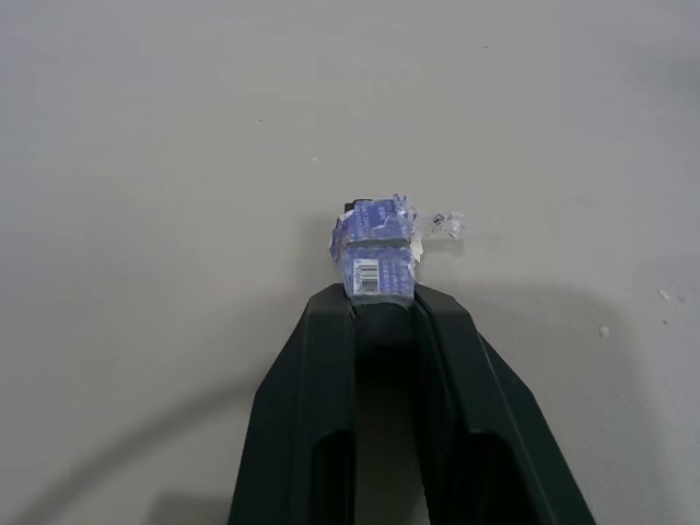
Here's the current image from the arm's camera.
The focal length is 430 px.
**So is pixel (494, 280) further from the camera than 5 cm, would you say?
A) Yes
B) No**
A

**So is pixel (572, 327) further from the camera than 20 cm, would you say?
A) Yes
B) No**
B

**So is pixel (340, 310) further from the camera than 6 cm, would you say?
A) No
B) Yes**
B

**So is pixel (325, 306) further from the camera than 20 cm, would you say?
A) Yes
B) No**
B

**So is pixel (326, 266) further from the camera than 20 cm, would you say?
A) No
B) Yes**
A

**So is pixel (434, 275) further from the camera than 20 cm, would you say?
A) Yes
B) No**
B

